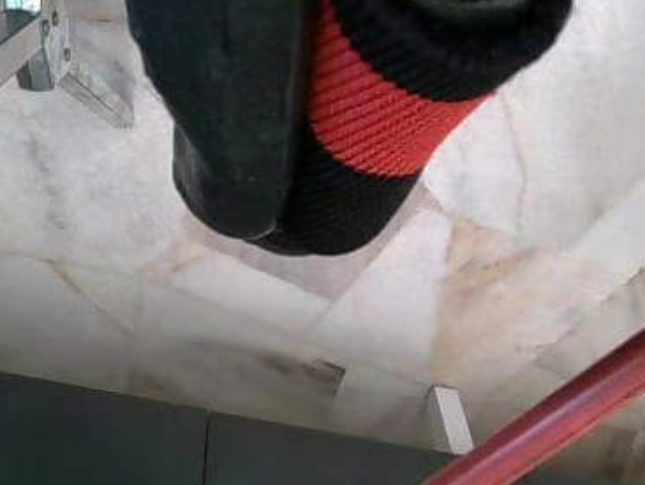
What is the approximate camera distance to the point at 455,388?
99.2 cm

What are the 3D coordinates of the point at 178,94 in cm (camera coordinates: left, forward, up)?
(1.3, 6.5, 1.4)

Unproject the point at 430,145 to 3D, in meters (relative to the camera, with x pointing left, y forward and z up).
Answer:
(-0.010, 0.069, 0.009)

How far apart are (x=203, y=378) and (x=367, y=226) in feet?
2.898

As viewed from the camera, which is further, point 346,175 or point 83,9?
point 83,9

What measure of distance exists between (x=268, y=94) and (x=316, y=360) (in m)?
0.889

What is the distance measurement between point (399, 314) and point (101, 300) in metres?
0.364

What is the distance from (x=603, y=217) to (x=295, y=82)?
83.9 centimetres

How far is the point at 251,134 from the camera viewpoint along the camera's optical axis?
0.065 meters

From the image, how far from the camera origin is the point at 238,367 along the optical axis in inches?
36.41

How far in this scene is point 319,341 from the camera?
2.995ft

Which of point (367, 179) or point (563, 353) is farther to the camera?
point (563, 353)

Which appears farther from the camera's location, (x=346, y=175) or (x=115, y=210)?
(x=115, y=210)

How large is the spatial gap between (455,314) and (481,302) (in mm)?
36

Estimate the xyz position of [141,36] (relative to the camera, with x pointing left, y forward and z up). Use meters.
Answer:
(0.016, 0.064, 0.019)

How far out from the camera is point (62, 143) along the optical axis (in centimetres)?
81.0

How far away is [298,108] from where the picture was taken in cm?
6.3

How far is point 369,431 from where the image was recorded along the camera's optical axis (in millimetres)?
1020

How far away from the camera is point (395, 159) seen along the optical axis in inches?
2.65

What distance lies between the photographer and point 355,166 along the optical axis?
0.221 ft
